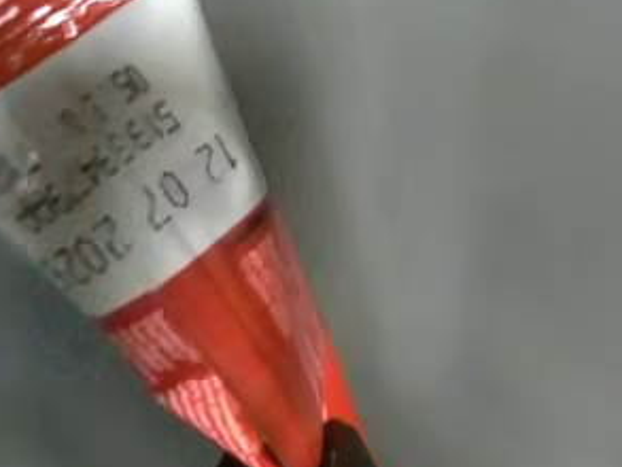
(1) How far does the camera sit from the spot at (465, 279)? (in inches)
Solution: 4.4
(2) What's the camera depth reading for the spot at (62, 419)? (in inches)
Solution: 3.9
(3) Looking at this photo, what's the depth of the spot at (544, 223)? (in inches)
Solution: 4.4
(4) From where the camera sits, does the spot at (603, 11) lie nearer than the spot at (68, 83)?
Solution: nope
